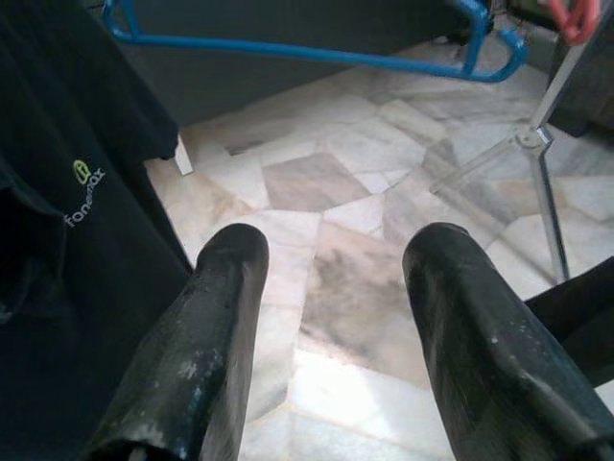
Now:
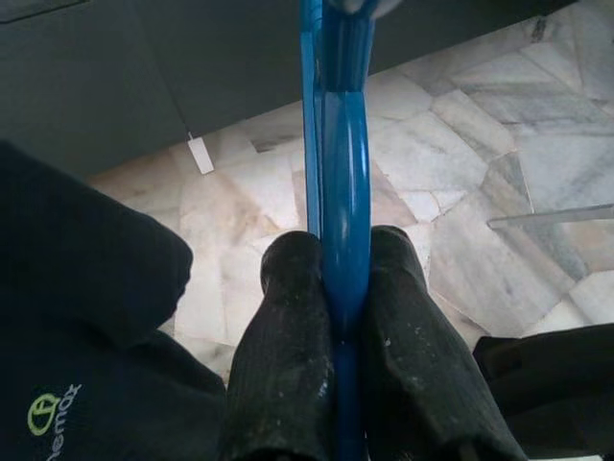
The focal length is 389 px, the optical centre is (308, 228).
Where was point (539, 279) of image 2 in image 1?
[476, 226]
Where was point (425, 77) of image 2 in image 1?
[369, 92]
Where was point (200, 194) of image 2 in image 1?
[182, 190]
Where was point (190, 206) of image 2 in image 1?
[173, 199]
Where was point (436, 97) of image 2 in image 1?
[379, 105]
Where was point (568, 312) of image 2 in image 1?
[502, 247]
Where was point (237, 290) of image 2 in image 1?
hidden
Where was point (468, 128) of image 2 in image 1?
[408, 125]
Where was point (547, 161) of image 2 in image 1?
[474, 143]
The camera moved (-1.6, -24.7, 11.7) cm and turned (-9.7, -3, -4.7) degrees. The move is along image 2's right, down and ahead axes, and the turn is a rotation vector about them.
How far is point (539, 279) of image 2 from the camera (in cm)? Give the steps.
Same point in image 1: (476, 226)
Lens distortion: small
Corrected for the turn = (476, 226) rotated by (9.7, 3, 4.7) degrees = (505, 174)
Parallax in y = 174 - 279 = -105 px
Pixels from centre = 174 - 228 = -54 px
Depth = (focal length · move down - pixels from centre · move ahead) / parallax = (389 · (-24.7) - (-54) · 11.7) / (-105) = (-9608.3 - (-631.8)) / (-105) = -8976.5 / (-105) = 85.5 cm
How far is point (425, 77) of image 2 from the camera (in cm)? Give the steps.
Same point in image 1: (369, 92)
Lens distortion: small
Corrected for the turn = (369, 92) rotated by (9.7, 3, 4.7) degrees = (411, 18)
Parallax in y = 18 - 77 = -59 px
Pixels from centre = 18 - 228 = -210 px
Depth = (focal length · move down - pixels from centre · move ahead) / parallax = (389 · (-24.7) - (-210) · 11.7) / (-59) = (-9608.3 - (-2457)) / (-59) = -7151.3 / (-59) = 121.2 cm
